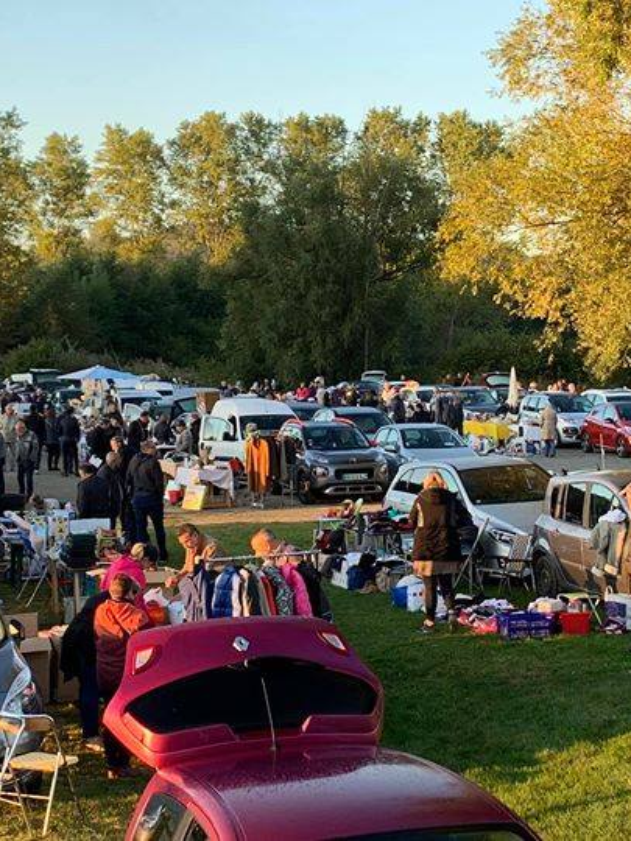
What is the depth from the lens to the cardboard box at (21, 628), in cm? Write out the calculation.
Edge pixels: (4, 619), (38, 619)
Real span across the line of sight ≈ 30.5 cm
Span in the image = 38 − 4 = 34 px
Focal length ≈ 1370 px
Distance from the camera = focal length × real span ÷ span in the image = 1370 × 30.5 ÷ 34 = 1229.0 cm
